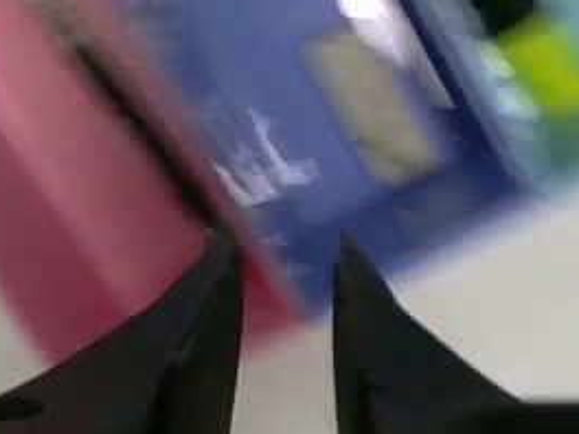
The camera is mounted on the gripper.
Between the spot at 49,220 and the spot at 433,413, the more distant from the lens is the spot at 49,220.
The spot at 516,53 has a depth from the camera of 273 millimetres.
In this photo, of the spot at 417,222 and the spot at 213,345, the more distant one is the spot at 417,222.
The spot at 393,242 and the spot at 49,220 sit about 116 millimetres from each other.
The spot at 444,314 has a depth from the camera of 322 millimetres.
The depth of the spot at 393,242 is 263 millimetres.
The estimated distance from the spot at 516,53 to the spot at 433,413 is 218 millimetres.
